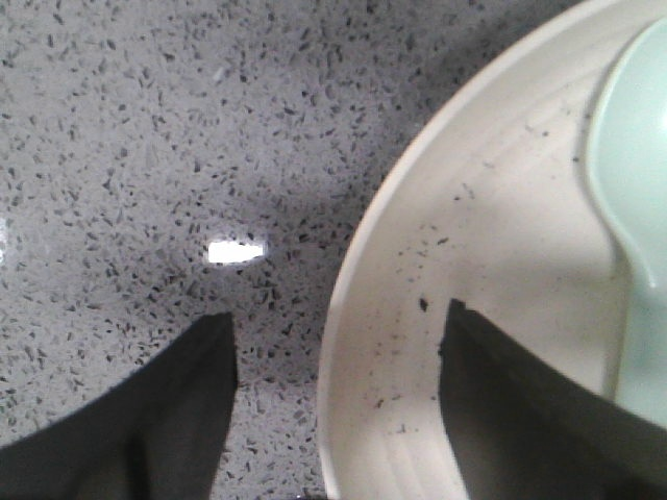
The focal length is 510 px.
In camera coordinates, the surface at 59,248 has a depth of 15 cm.
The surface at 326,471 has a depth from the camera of 12 cm.
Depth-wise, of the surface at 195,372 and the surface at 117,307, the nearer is the surface at 195,372.
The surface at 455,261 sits 14 cm from the camera.
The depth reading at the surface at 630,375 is 14 cm.
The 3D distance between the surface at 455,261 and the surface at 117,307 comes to 10 cm.
